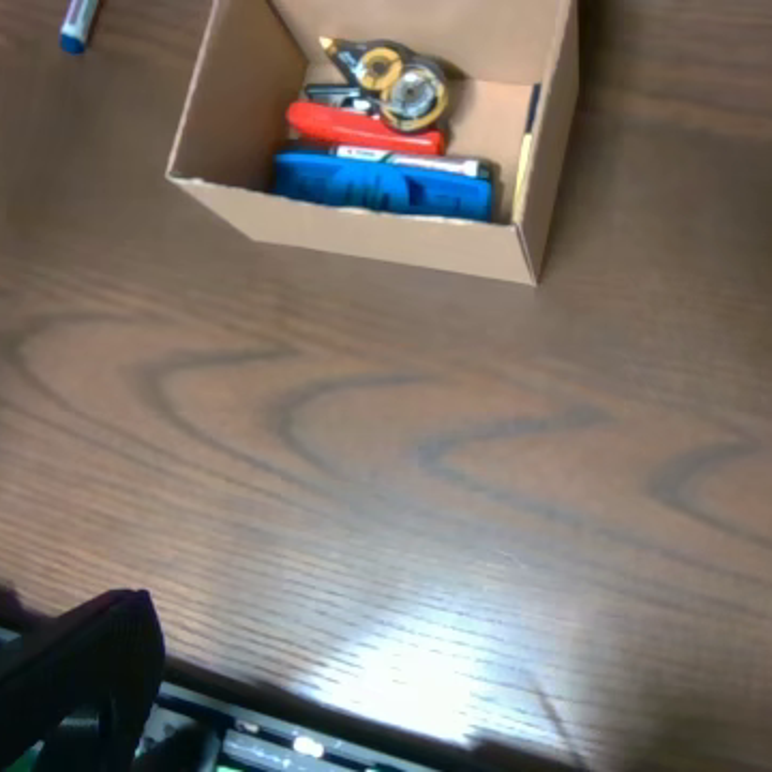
lateral and vertical gripper move to the box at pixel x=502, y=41 (cm; count right and down as positive):
(+1, -8)
fingertip-to-blue case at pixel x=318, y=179 distance (cm):
39
